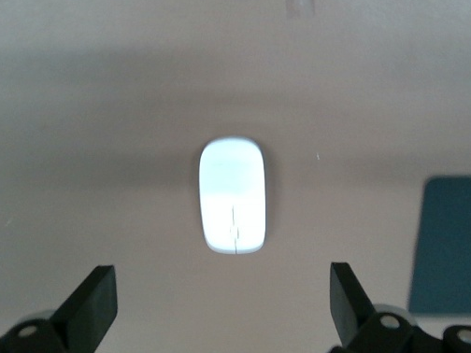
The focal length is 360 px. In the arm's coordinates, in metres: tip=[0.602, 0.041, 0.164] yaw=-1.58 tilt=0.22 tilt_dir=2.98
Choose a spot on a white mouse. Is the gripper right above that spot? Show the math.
White mouse: pixel (231, 162)
Where the gripper would land: (241, 149)
Gap right in the image ≈ -0.010 m
Gap up in the image ≈ -0.013 m
Image right, in the arm's axes = (cos(yaw), sin(yaw)) = (cos(-1.58), sin(-1.58)) = (-0.009, -1.000)
Image up, in the arm's axes = (-sin(yaw), cos(yaw)) = (1.000, -0.009)
Move = gap right × image right + gap up × image up = -0.010 × (-0.009, -1.000) + (-0.013) × (1.000, -0.009) = (-0.013, 0.010) m
Goal = tip + move = (0.602, 0.041) + (-0.013, 0.010) = (0.589, 0.051) m
Distance to move = √((-0.013)² + 0.010²) = 0.016 m
Lined up (within 0.02 m)? 0.016 < 0.02, so yes
